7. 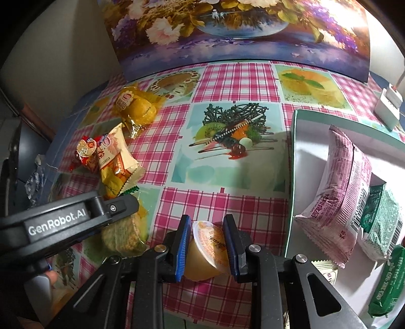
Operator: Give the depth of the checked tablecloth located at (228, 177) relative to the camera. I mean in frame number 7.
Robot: ~5.8 inches.
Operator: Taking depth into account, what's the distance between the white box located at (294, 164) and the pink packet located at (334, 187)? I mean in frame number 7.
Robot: ~1.4 inches.
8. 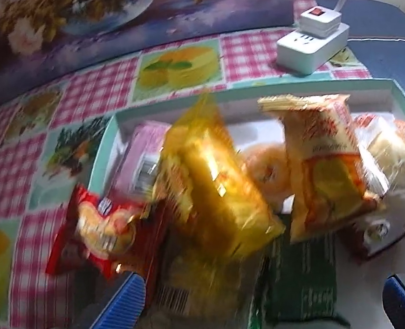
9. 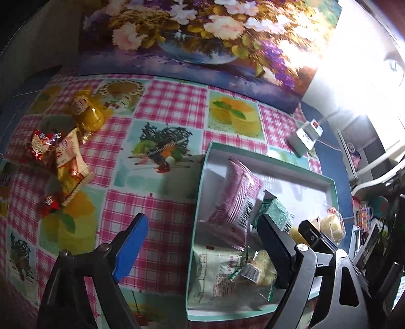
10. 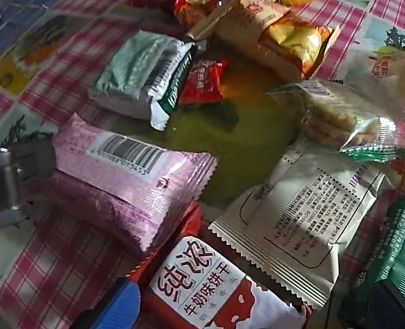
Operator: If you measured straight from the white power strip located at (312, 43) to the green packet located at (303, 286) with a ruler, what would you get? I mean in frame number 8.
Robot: ~10.5 inches.
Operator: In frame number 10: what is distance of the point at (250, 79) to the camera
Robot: ~7.5 inches.
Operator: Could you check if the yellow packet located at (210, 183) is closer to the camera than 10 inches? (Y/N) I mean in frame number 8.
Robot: Y.
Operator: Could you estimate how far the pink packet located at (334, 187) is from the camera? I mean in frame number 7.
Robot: ~3.2 inches.
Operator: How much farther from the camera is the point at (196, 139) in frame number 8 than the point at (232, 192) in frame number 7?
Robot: 0.9 inches.
